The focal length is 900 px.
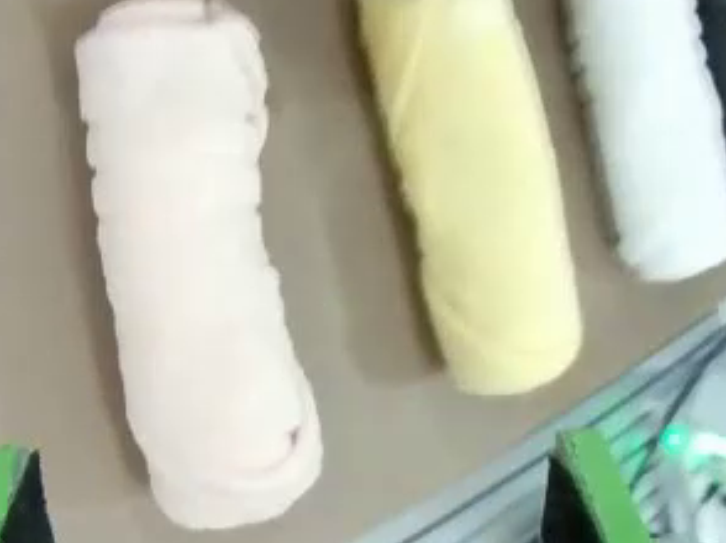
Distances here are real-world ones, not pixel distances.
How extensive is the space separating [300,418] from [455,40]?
19.7cm

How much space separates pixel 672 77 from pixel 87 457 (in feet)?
1.371

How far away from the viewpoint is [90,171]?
37.1 cm

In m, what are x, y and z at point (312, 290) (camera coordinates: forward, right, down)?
(0.446, -0.025, 0.009)

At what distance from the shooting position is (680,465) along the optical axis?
2.953ft

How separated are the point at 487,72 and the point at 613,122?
0.550ft

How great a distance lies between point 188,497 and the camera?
34.0 cm

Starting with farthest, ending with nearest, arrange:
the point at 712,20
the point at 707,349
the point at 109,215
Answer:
the point at 707,349 → the point at 712,20 → the point at 109,215

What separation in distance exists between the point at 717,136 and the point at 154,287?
1.336ft

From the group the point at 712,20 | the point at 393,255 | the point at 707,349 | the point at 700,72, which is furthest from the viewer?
the point at 707,349

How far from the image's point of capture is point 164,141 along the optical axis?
32.6 cm

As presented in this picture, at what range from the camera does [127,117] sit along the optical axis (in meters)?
0.323

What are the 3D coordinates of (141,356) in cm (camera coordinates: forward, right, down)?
(33.5, -8.4, 3.3)

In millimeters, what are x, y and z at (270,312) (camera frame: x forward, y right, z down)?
(352, -36, 16)

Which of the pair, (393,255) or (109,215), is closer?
(109,215)

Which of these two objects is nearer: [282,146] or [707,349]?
[282,146]

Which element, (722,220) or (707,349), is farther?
(707,349)

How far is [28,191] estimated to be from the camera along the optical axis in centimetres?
35.3

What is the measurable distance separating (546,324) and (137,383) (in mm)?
215

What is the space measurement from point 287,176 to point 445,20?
109 millimetres

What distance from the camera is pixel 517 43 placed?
0.446m

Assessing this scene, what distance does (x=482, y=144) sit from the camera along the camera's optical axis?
0.436 m

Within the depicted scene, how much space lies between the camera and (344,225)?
0.460 m
